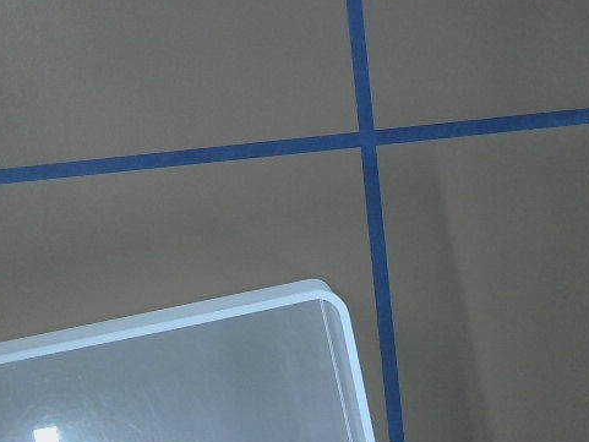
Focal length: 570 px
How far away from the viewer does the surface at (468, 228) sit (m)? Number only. 0.366
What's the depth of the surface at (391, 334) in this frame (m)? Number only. 0.372
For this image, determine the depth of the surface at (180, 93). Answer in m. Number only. 0.372
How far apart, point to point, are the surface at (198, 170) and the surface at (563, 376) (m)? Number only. 0.271
